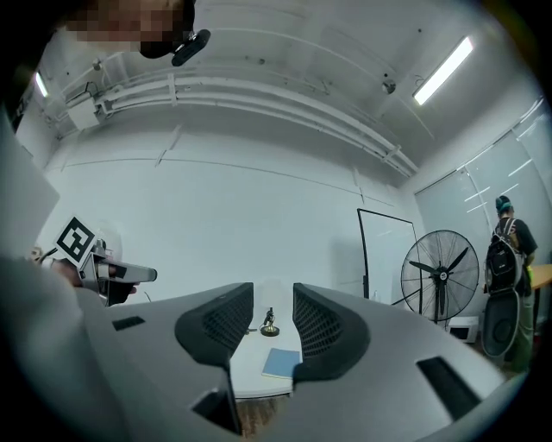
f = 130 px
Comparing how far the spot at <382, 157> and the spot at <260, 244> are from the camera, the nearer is the spot at <260, 244>.
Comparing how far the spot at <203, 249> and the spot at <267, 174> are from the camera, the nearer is the spot at <203, 249>.
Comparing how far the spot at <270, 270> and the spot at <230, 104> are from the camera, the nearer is the spot at <270, 270>.
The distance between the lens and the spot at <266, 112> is one thousand two hundred forty-four millimetres.
